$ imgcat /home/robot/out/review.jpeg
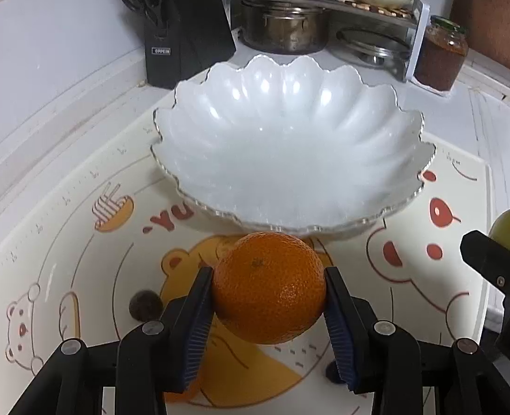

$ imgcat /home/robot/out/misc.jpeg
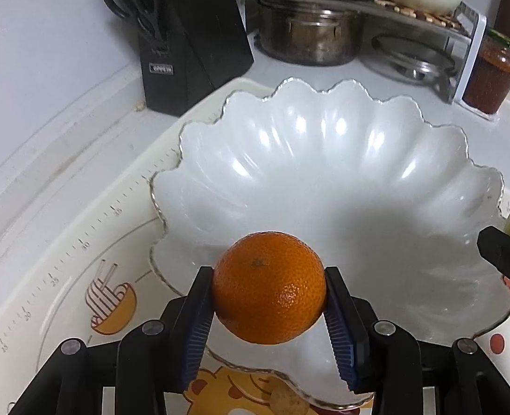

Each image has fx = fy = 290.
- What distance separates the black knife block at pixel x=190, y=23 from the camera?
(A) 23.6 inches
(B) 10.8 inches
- (B)
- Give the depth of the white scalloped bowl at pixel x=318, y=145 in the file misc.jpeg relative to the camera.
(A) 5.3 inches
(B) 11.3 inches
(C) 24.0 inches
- (B)
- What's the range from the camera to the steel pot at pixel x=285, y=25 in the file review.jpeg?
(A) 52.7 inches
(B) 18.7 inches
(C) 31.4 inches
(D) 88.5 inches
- (B)
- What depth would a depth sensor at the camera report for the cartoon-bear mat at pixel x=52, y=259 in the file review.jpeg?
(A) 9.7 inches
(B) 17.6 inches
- (A)
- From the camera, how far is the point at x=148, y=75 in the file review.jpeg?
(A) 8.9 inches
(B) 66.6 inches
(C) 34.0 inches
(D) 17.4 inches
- (D)
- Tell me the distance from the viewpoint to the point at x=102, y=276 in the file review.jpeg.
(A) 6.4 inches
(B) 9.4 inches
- (B)
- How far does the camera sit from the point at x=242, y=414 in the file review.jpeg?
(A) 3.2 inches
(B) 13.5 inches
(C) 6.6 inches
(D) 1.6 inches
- (C)
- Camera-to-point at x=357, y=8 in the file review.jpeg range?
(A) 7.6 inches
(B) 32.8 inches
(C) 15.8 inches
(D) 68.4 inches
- (C)
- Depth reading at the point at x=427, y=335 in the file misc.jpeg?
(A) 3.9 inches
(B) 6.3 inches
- (B)
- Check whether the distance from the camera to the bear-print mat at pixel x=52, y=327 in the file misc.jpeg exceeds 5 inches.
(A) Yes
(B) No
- (A)
